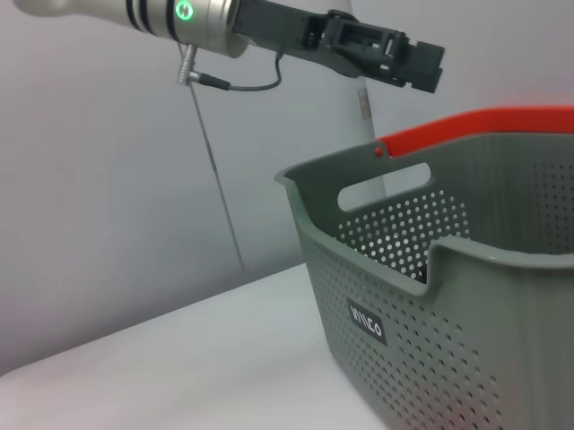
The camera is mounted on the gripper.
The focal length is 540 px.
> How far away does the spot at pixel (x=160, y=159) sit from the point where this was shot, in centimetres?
75.2 centimetres
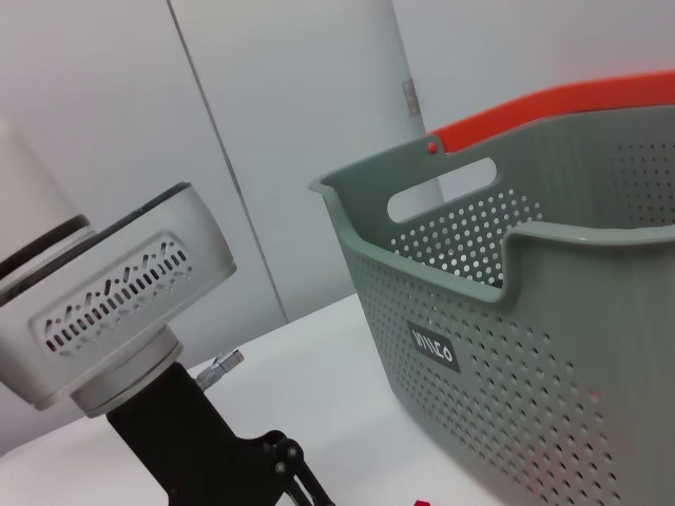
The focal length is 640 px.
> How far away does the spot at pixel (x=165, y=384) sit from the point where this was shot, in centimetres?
30.7 centimetres
